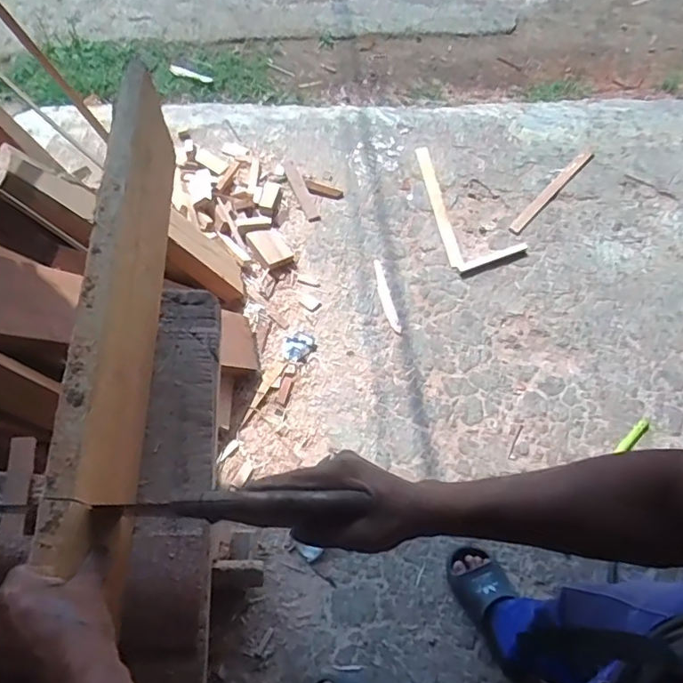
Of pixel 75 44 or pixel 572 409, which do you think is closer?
pixel 572 409

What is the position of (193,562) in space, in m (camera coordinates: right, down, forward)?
(-0.160, 0.239, 0.582)

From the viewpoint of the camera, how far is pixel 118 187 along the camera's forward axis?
571mm

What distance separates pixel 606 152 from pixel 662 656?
1793mm

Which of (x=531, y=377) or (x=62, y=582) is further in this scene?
(x=531, y=377)

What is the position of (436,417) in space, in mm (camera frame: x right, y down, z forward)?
(247, 199, 1422)

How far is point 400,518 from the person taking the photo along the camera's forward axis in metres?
0.438

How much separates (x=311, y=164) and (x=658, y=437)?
1.262 meters

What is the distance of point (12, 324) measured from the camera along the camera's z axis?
90.1 cm

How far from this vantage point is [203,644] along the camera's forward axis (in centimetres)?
55.6

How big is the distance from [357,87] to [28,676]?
6.721ft

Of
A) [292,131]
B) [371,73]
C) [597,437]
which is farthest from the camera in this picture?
[371,73]

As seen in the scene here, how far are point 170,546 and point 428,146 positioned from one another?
155.3cm

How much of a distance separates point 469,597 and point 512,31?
6.951 ft

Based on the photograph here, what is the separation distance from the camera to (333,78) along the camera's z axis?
2044 mm

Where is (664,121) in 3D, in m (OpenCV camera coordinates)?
(1.144, -0.778, 1.958)

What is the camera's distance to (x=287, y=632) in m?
1.171

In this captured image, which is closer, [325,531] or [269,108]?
[325,531]

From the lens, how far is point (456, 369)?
1.483 meters

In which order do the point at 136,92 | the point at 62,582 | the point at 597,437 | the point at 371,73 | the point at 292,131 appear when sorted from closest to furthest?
1. the point at 62,582
2. the point at 136,92
3. the point at 597,437
4. the point at 292,131
5. the point at 371,73

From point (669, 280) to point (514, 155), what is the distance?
2.039 feet

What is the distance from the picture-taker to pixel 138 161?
24.28 inches

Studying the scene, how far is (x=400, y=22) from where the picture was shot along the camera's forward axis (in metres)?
2.133
